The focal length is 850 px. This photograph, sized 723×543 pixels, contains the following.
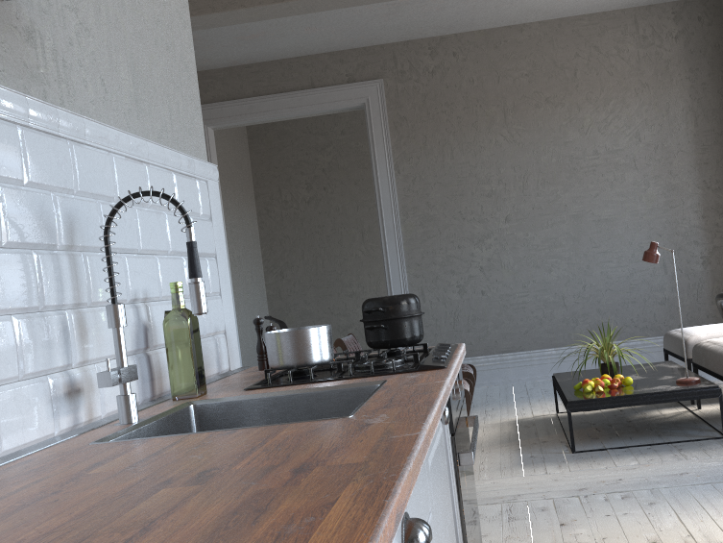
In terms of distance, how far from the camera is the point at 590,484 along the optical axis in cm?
398

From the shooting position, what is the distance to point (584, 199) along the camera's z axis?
773cm

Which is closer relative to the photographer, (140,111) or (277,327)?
(140,111)

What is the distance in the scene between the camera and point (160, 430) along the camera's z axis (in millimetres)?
1781

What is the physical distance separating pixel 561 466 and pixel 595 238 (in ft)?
12.2

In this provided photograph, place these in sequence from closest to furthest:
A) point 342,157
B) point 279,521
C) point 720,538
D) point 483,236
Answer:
point 279,521, point 720,538, point 483,236, point 342,157

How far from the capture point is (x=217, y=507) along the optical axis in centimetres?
92

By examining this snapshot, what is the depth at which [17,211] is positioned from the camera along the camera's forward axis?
63.4 inches

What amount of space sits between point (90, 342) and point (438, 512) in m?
0.81

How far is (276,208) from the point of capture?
10.6 metres

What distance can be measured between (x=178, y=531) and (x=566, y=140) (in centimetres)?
736

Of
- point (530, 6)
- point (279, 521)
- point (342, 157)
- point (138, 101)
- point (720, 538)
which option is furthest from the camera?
point (342, 157)

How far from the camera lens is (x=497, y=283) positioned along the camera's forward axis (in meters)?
7.85

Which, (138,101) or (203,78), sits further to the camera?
(203,78)

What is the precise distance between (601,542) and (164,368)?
1879mm

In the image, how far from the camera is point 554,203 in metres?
7.77

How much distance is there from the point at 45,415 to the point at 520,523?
95.4 inches

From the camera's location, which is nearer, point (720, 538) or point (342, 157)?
point (720, 538)

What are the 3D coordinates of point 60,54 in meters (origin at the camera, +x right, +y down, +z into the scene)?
(-0.67, -0.48, 1.95)

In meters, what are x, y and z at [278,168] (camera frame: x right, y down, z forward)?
(-1.01, -1.27, 10.60)

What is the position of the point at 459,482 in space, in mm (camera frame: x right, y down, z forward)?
(231, 498, 1985)

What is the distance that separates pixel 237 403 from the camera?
6.40ft

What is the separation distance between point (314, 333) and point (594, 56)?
6.36 metres
